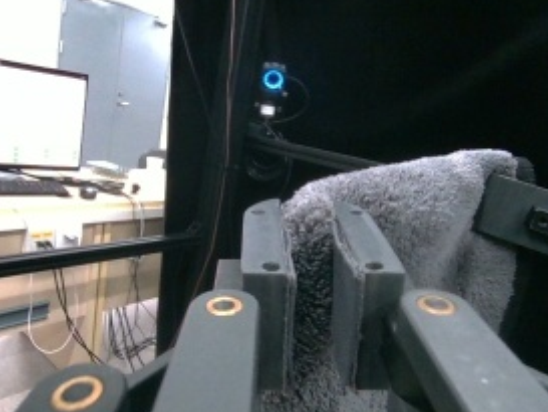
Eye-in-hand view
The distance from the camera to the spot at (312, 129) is 128 centimeters.
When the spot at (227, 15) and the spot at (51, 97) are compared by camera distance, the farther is the spot at (51, 97).
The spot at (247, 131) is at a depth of 133 centimeters.
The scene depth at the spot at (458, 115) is 102 centimeters.
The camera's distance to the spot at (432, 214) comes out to 16 centimeters.
